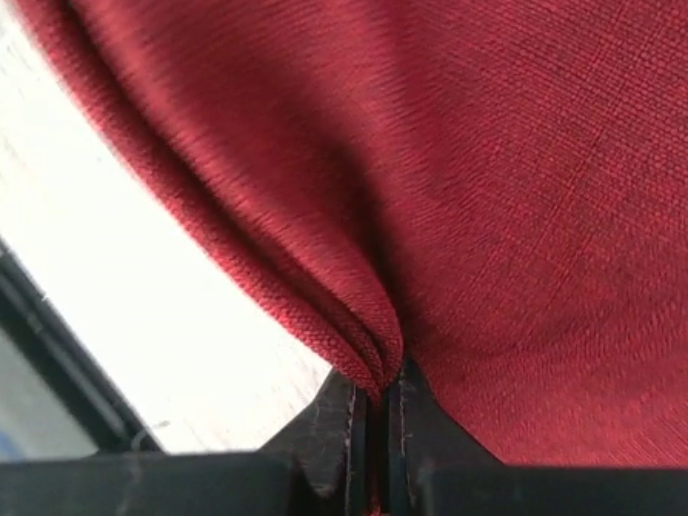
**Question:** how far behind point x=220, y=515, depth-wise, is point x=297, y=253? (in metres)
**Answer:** 0.085

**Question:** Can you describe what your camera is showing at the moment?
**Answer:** A red woven fabric fills most of the view, with folds that gather to a point between dark gripper fingers at the bottom. Behind it on the left is a pale, whitish surface. A dark strip runs along that surface's edge, with a blurry greyish area beyond it in the lower left corner.

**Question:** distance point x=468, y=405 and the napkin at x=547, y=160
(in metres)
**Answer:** 0.063

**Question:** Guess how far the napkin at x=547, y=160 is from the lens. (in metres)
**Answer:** 0.118

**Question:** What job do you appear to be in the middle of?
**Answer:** I seem to be gripping and handling a piece of red fabric, perhaps to fold or move it.

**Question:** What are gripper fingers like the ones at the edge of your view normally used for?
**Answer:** They are used for grasping and holding objects.

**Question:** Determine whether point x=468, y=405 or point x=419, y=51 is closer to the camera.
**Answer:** point x=419, y=51

